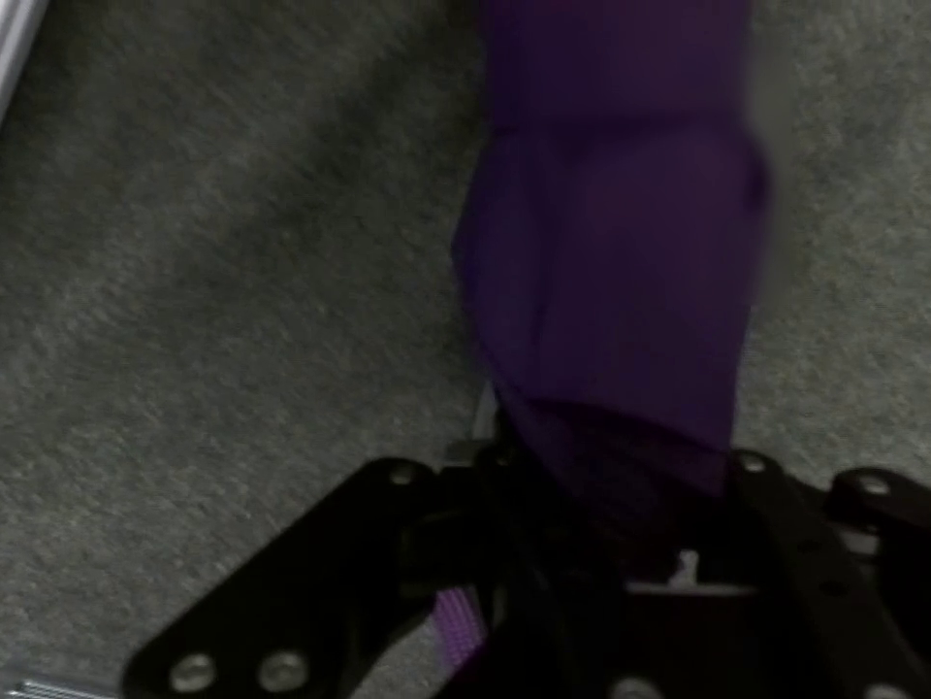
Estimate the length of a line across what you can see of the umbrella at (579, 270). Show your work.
Actual size ≈ 5.1 cm
Endpoints: (453, 257), (757, 290)
Size in pixels = √((757 − 453)² + (290 − 257)²) = 306 px
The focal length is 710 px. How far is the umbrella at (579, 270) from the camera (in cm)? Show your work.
Depth = focal length × actual size / size in pixels = 710 × 5.1 / 306 = 11.8 cm
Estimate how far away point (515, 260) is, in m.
0.116
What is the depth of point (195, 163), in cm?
14.9
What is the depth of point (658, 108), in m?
0.108
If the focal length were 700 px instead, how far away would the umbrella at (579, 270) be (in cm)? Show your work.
Depth = focal length × actual size / size in pixels = 700 × 5.1 / 306 = 11.7 cm
